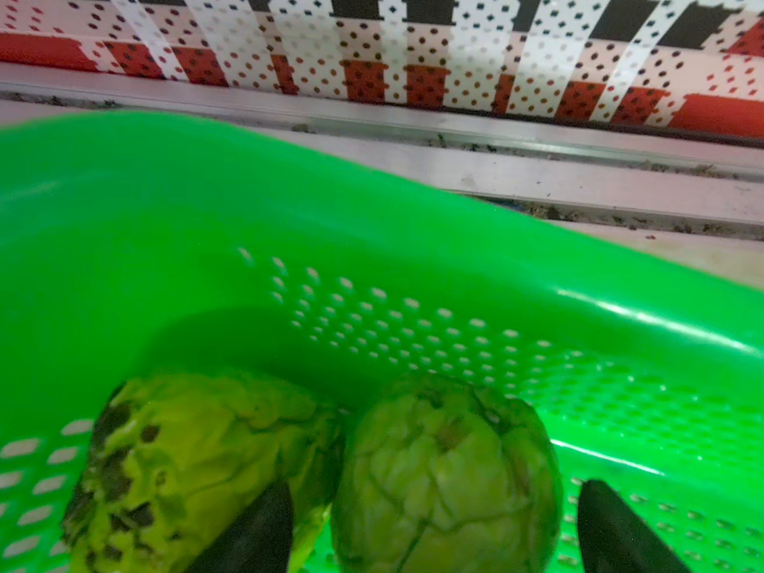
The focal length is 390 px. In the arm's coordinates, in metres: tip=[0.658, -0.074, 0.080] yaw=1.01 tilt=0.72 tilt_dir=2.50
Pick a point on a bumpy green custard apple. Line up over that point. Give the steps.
Bumpy green custard apple: at (449, 500)
Spot straight below the gripper: (434, 504)
Offset right in the picture ≈ 0.002 m
Offset up in the picture ≈ 0.004 m
Picture right, in the arm's axes = (cos(yaw), sin(yaw)) = (cos(1.01), sin(1.01)) = (0.532, 0.847)
Picture up, in the arm's axes = (-sin(yaw), cos(yaw)) = (-0.847, 0.532)
Move = offset right · picture right + offset up · picture up = 0.002 · (0.532, 0.847) + 0.004 · (-0.847, 0.532) = (-0.002, 0.004) m
Target = tip + move = (0.658, -0.074) + (-0.002, 0.004) = (0.656, -0.070) m
Length of the move = √((-0.002)² + 0.004²) = 0.004 m
Lined up before the move (within 0.02 m)? 0.004 < 0.02, so yes
